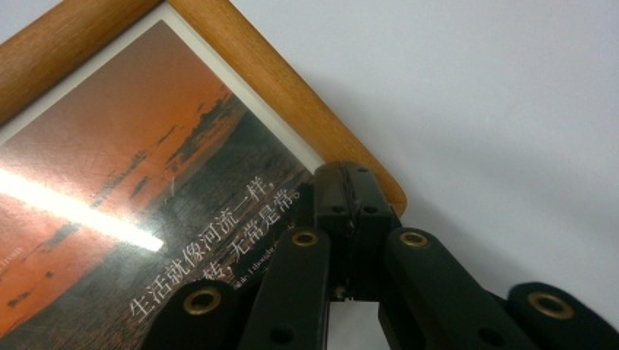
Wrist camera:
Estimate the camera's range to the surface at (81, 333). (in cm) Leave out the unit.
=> 9.0
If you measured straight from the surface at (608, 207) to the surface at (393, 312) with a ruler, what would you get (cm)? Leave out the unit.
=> 10.6
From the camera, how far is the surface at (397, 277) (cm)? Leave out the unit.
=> 6.4
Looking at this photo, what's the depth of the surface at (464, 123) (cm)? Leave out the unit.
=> 14.3
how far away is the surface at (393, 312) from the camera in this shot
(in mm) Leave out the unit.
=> 69
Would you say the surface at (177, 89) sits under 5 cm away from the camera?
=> no
